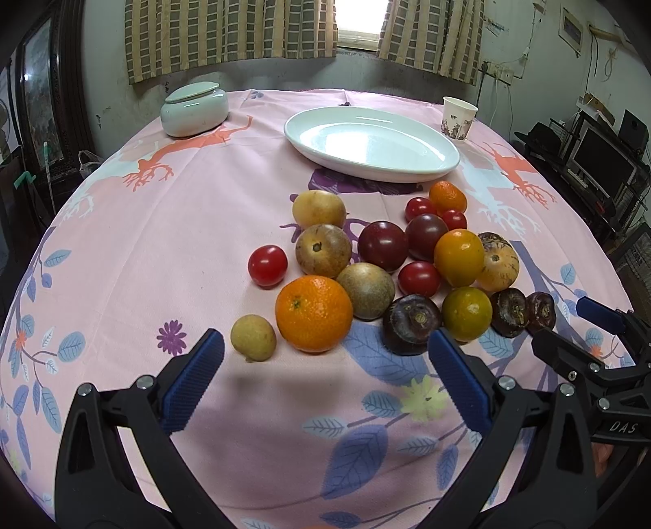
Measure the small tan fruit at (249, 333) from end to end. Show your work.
Actual size ≈ 3.0 cm
Edges: (236, 320), (272, 356)
Apparent size = sqrt((272 - 236)^2 + (356 - 320)^2) = 51 px
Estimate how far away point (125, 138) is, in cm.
87.0
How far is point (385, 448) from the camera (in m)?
0.107
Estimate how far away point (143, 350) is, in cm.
13.4
